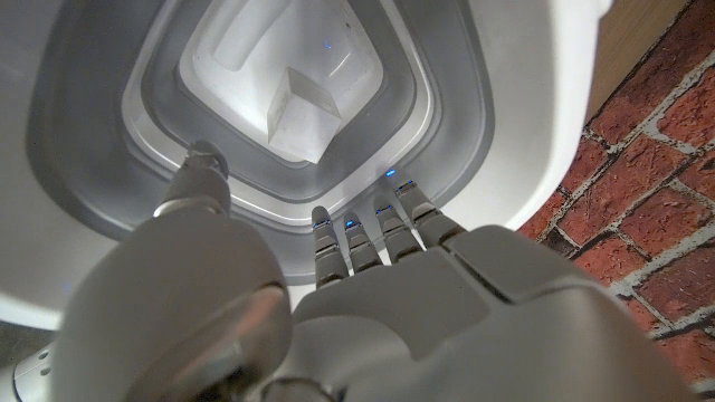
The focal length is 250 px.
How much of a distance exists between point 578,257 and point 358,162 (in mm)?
483

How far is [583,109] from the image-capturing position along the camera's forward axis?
101mm

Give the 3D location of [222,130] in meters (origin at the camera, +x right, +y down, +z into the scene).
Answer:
(-0.120, -0.065, 0.232)

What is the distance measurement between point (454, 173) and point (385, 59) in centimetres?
11.1

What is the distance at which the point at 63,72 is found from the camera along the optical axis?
10.5 cm

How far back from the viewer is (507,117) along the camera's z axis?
0.133 m

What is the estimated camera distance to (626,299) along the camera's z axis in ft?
1.346

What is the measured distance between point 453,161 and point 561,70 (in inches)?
3.93

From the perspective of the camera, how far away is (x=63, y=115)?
112 mm

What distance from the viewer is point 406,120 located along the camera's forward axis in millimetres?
219

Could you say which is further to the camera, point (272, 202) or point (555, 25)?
point (272, 202)

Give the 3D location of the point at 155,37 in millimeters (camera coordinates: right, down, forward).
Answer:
(-119, -94, 152)

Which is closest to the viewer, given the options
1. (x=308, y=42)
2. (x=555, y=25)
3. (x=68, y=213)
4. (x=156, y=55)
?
(x=555, y=25)

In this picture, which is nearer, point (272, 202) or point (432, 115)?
point (432, 115)

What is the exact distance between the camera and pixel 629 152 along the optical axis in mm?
380

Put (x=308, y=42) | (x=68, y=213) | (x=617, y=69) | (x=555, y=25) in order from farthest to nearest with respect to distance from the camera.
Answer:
(x=617, y=69)
(x=308, y=42)
(x=68, y=213)
(x=555, y=25)

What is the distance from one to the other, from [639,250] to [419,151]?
0.440 meters

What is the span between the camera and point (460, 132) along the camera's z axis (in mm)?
174

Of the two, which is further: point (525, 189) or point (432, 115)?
point (432, 115)

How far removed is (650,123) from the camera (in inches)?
14.05

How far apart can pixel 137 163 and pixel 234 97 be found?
117 millimetres

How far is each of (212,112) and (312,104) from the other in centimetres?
9.4

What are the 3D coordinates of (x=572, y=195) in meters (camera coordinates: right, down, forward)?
(0.403, -0.018, 0.457)
